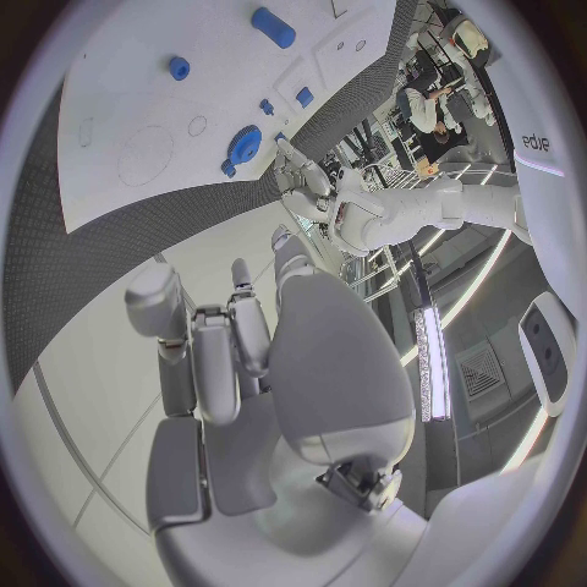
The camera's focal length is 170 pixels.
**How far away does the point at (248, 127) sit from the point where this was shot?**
20.0cm from the camera.

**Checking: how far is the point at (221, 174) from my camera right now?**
Close to 26.1cm.

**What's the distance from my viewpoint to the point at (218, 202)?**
It's about 34.7cm away.

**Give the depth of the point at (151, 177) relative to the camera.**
14.0cm.

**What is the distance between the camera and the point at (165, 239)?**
Around 27.7cm.

